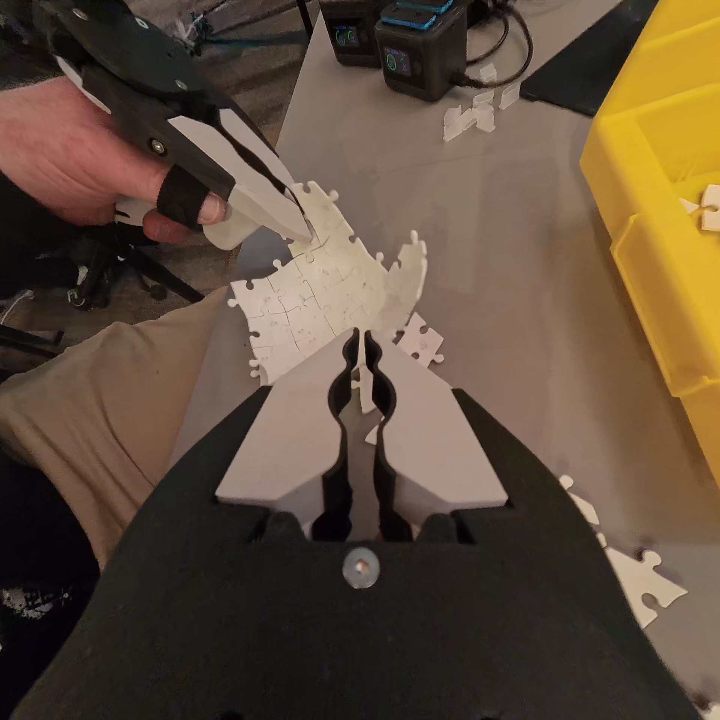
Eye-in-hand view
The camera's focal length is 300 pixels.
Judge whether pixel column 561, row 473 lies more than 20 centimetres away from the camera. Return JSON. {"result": false}
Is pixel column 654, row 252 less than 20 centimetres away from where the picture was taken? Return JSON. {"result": true}
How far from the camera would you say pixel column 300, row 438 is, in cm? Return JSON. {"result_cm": 7.8}
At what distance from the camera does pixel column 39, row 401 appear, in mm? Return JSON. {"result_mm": 291}
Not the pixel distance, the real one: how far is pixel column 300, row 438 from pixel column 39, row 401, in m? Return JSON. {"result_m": 0.363}
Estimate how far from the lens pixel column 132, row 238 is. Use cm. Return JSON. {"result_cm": 61.2}
